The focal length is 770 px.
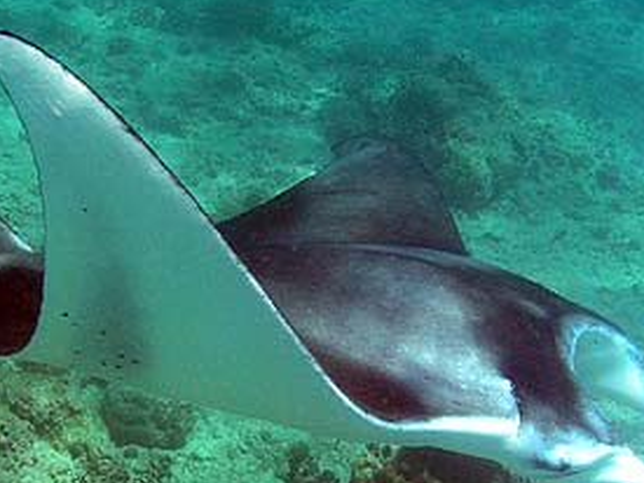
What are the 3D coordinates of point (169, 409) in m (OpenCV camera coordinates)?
(-1.26, 1.38, 6.23)

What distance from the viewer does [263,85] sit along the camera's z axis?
14372 mm

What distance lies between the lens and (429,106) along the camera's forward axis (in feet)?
43.7

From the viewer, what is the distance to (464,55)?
16.7m

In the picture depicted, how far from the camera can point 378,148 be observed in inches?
209

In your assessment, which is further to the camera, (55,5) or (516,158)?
(55,5)

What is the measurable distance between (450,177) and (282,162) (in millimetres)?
2478

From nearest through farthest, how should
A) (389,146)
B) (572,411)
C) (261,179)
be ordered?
(572,411) → (389,146) → (261,179)

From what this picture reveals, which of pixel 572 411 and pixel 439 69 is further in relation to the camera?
pixel 439 69

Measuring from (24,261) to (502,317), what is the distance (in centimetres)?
195

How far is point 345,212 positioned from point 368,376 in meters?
2.03

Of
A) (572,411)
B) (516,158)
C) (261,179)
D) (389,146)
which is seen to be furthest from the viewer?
(516,158)

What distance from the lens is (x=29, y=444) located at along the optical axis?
429cm

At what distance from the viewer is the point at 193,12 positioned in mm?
17421

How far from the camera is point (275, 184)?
419 inches

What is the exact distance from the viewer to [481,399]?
105 inches

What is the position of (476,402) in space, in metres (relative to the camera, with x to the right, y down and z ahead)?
(0.52, 0.55, 2.64)

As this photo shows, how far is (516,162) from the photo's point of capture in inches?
499

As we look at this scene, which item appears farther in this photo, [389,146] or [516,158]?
[516,158]

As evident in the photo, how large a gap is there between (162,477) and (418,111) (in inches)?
351

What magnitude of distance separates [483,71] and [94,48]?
7763 mm

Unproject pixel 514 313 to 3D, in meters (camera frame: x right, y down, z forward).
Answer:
(0.78, 0.30, 3.21)

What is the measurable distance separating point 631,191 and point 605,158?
2.99ft
